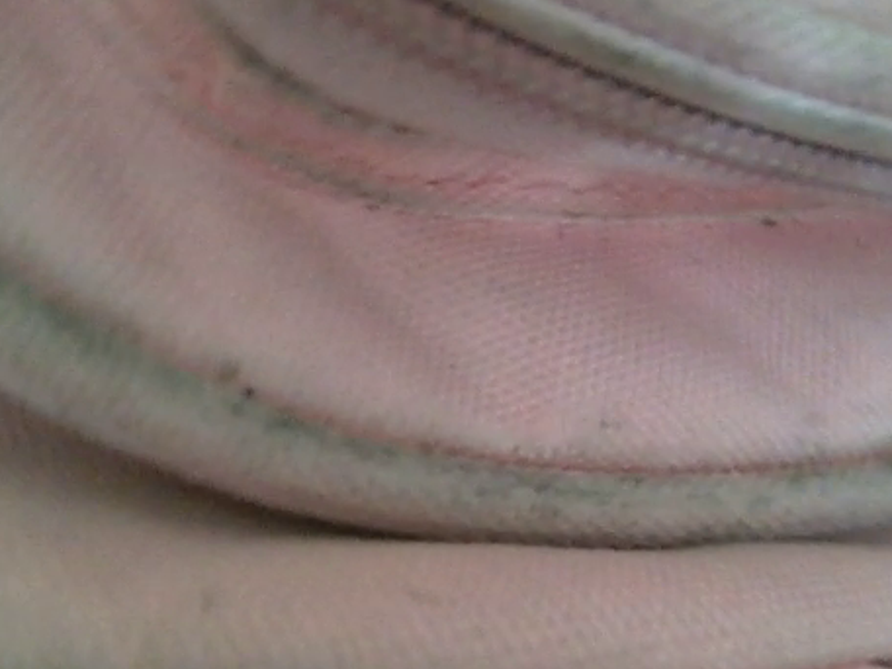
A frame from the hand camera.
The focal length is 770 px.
Tell me how much farther the gripper must advance to line up with the bag @ (458, 360). Measure in millimetres.
Answer: 33 millimetres
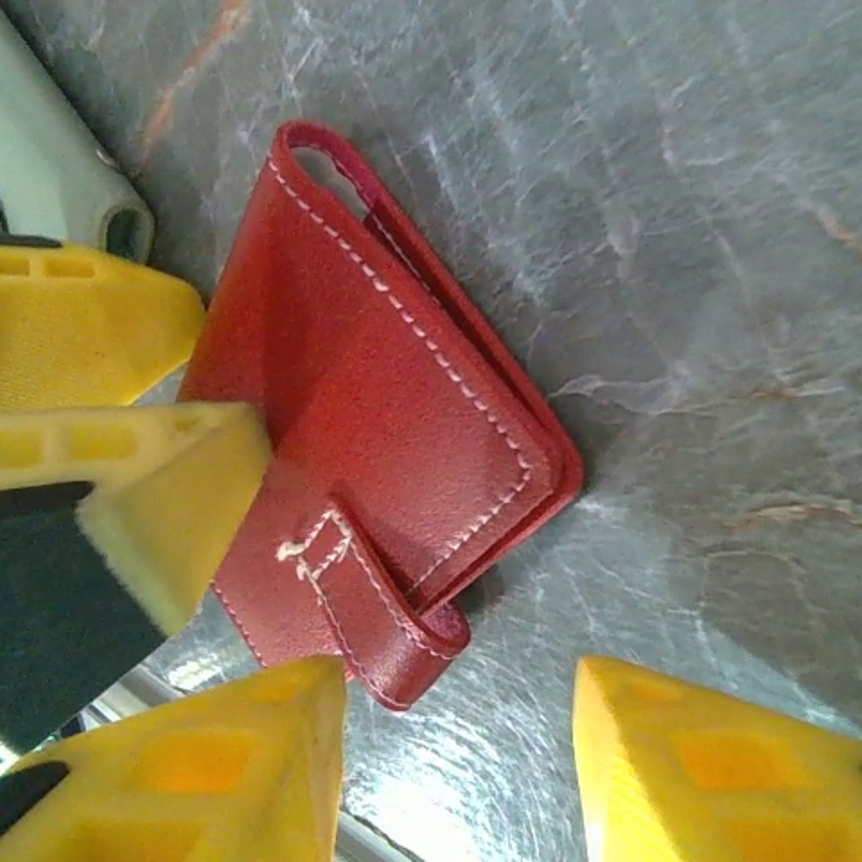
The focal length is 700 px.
Tell me how much farther the gripper must advance to line up with the case @ (2, 124). Measure in millimetres.
Answer: 126 millimetres
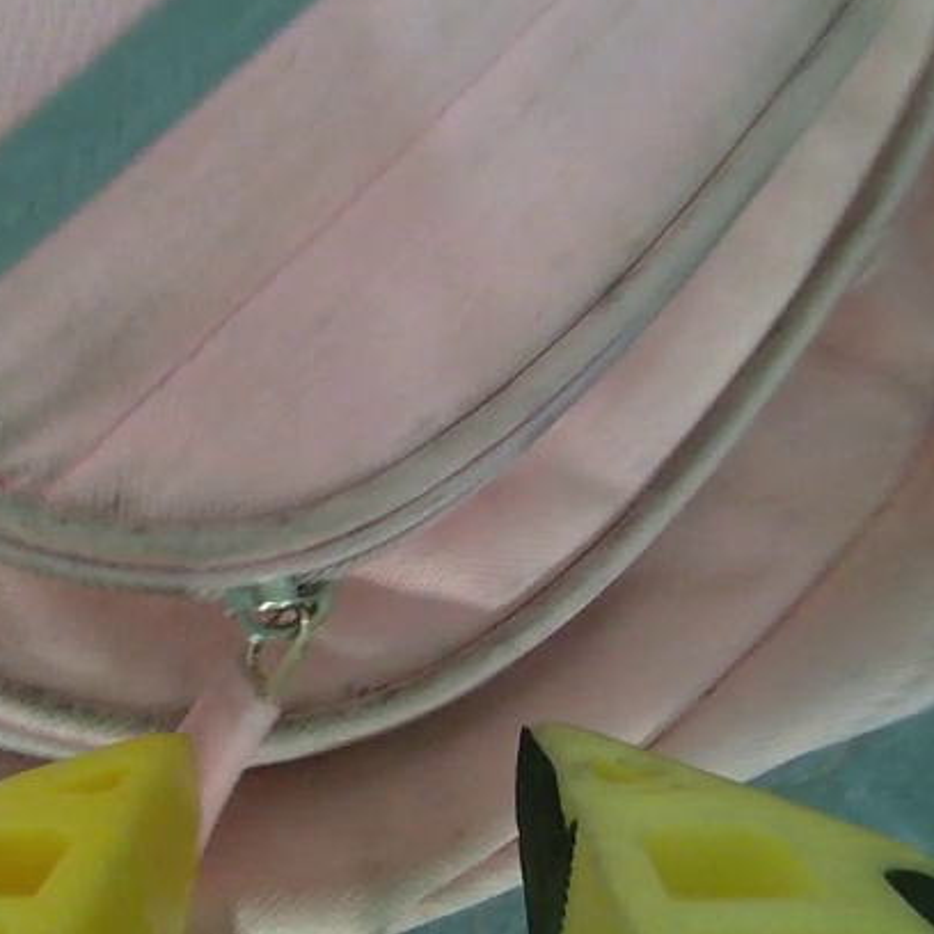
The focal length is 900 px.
Tell me how much farther the gripper must advance to line up with the bag @ (420, 234). Measure in millimetres.
Answer: 39 millimetres
